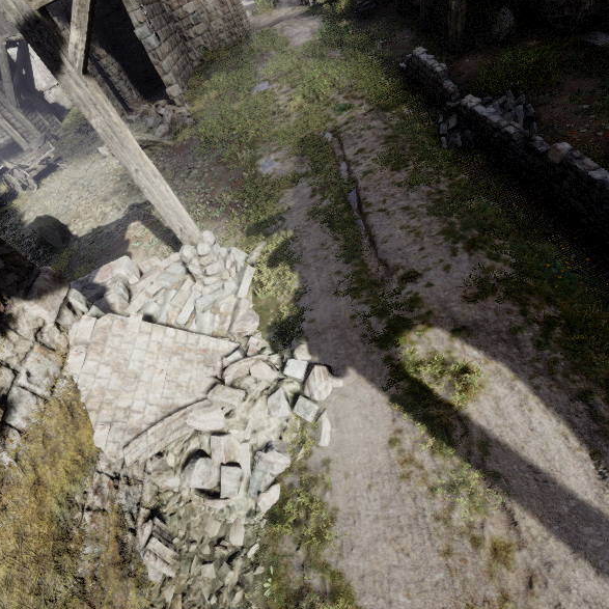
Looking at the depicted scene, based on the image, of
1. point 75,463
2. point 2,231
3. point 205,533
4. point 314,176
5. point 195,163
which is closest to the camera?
point 75,463

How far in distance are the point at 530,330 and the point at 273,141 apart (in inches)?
331

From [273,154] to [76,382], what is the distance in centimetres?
749

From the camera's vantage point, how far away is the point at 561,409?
11.7ft

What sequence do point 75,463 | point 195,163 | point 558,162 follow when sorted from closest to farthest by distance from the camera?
point 75,463 → point 558,162 → point 195,163

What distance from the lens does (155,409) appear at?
464 centimetres

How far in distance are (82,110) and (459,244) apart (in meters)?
5.68

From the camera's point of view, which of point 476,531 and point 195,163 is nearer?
point 476,531

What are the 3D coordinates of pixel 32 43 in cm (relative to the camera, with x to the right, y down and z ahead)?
(-309, -299, 376)

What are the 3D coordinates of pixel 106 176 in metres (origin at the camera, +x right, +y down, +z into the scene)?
(-7.74, -5.02, 13.02)

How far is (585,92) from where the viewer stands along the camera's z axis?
646cm

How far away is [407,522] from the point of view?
11.4 feet

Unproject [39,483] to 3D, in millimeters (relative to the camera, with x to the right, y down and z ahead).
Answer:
(-2595, 1757, 3378)

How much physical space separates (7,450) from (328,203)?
246 inches

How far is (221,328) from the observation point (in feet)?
19.7

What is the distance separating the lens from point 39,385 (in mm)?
3760

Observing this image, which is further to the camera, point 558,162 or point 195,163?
point 195,163

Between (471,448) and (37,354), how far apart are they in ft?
16.4

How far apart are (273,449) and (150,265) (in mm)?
5481

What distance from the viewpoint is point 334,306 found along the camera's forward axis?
17.8ft

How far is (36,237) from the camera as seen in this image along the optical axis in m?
11.6

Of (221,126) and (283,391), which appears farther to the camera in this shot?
(221,126)

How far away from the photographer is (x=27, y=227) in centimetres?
1313
